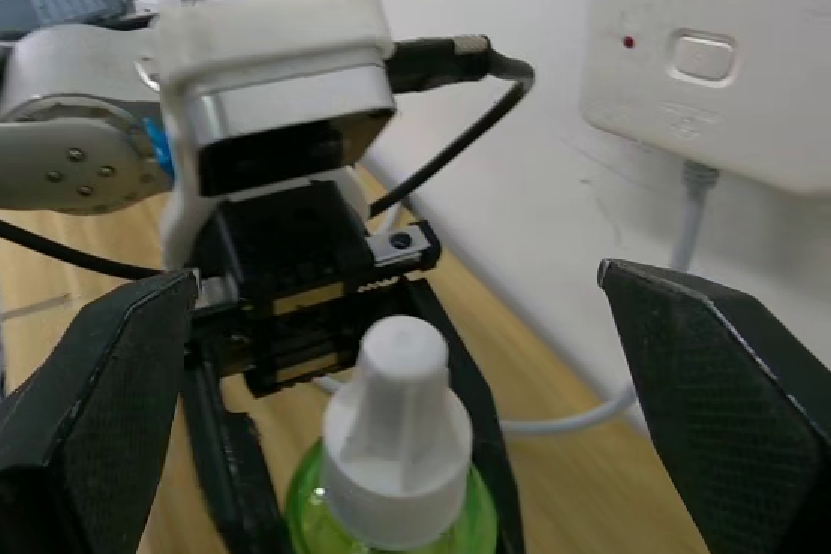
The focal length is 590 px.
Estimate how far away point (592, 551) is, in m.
0.262
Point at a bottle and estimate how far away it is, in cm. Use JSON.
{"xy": [390, 500], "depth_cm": 10.3}
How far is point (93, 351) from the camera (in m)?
0.070
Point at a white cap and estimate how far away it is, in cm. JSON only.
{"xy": [397, 436], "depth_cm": 10.2}
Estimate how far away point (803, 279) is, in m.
0.214
